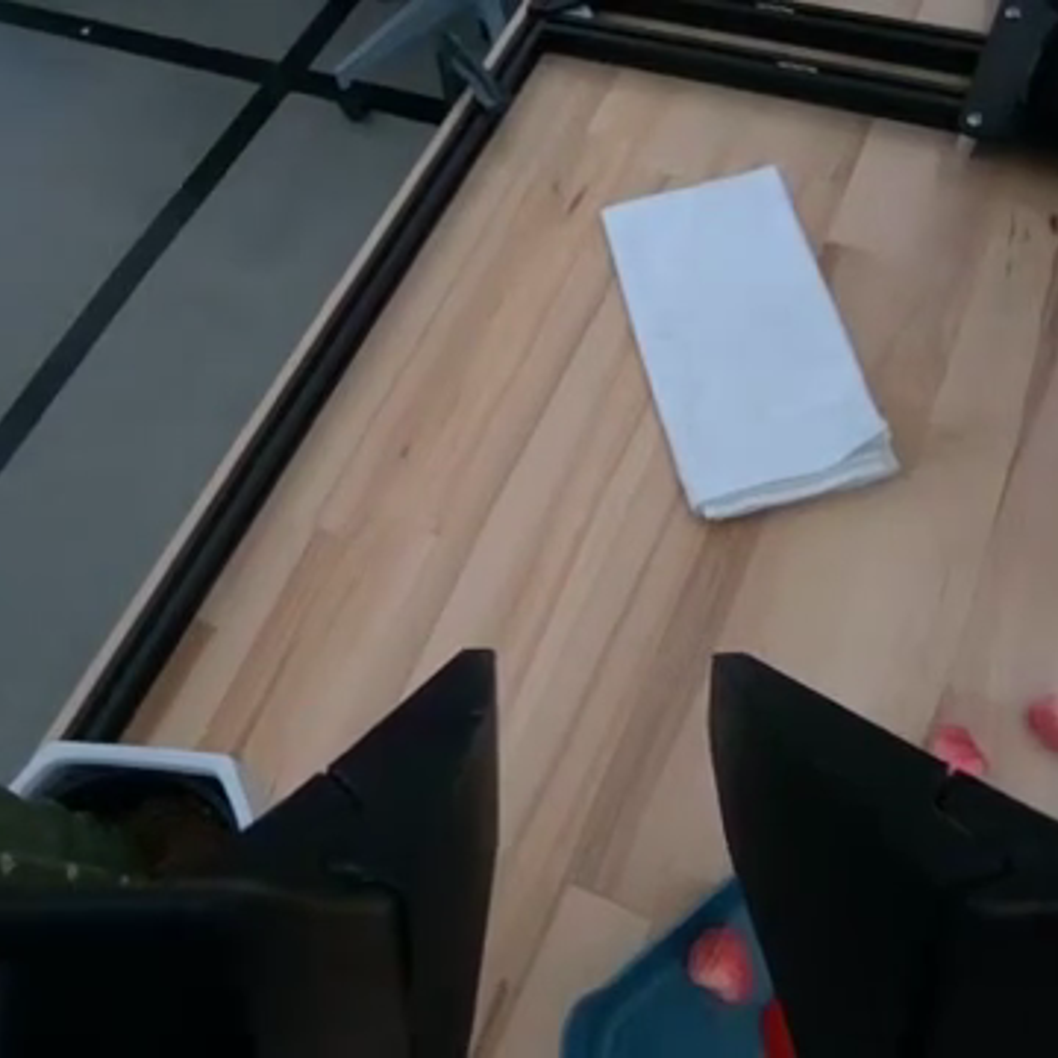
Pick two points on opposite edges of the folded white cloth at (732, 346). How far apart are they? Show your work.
True size ≈ 12.0 cm
Endpoints: (644, 372), (838, 315)
Size in the image = √((838 − 644)² + (372 − 315)²) = 202 px
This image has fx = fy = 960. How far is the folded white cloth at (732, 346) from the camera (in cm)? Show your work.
Distance from the camera = focal length × true size ÷ size in the image = 960 × 12.0 ÷ 202 = 57.0 cm
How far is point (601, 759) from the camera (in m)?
0.475
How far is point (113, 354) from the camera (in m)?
1.757
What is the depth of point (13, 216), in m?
1.954
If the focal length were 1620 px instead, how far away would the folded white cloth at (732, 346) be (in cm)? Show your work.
Distance from the camera = focal length × true size ÷ size in the image = 1620 × 12.0 ÷ 202 = 96.2 cm
